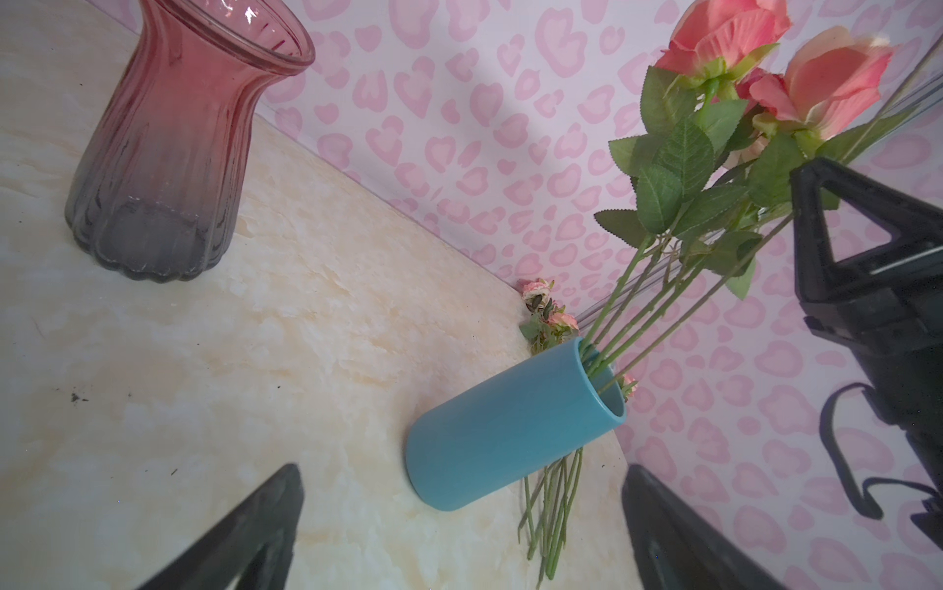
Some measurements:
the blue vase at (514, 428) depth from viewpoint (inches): 11.0
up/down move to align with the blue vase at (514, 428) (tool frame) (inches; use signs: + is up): -5.2
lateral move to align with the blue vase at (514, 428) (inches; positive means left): -2.0
